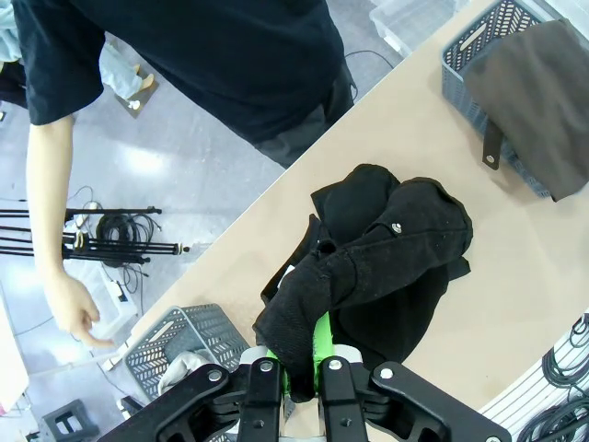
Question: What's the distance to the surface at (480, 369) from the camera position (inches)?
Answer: 19.4

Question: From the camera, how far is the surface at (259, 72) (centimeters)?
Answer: 50.7

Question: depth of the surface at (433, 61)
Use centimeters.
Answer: 55.5

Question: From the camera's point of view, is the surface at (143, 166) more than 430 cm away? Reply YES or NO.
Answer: NO

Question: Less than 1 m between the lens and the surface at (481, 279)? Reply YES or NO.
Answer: YES

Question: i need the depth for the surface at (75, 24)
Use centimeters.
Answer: 30.7

